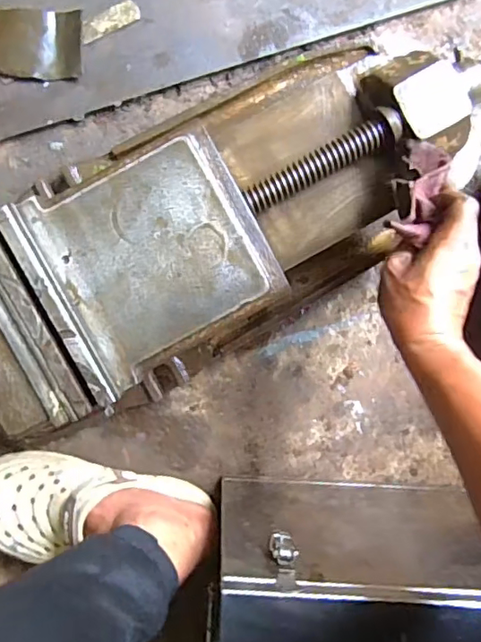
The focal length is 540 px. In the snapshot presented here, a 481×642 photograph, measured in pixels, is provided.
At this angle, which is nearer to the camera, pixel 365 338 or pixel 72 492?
pixel 72 492

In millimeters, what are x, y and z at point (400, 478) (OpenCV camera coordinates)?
(186, 183, 654)

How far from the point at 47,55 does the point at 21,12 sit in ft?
0.194

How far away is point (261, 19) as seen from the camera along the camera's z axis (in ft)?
1.921

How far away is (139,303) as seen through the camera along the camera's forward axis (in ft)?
1.592

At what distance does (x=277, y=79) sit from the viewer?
578 millimetres

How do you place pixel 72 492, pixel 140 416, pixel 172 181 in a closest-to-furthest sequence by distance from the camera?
pixel 172 181, pixel 72 492, pixel 140 416

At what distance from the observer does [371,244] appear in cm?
59.6

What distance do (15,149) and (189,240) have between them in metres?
0.268

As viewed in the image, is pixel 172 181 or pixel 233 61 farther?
pixel 233 61

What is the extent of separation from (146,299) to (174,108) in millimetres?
253

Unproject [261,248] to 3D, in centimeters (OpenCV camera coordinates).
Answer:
(1.8, -6.6, 48.9)

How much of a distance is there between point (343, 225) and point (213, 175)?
0.145 meters

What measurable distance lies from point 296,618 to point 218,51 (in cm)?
55.0

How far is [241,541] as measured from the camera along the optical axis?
1.618 feet

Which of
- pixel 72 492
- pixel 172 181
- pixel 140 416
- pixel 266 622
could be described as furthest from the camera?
pixel 140 416

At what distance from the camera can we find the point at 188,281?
0.486 meters

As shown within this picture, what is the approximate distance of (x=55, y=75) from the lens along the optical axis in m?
0.578

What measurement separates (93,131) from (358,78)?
295mm

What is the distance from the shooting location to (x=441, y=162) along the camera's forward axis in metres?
0.469

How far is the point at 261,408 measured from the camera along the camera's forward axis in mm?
638

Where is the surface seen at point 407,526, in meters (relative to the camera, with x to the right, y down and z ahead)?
(0.162, 0.200, 0.552)

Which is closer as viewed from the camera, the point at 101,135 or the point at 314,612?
the point at 314,612
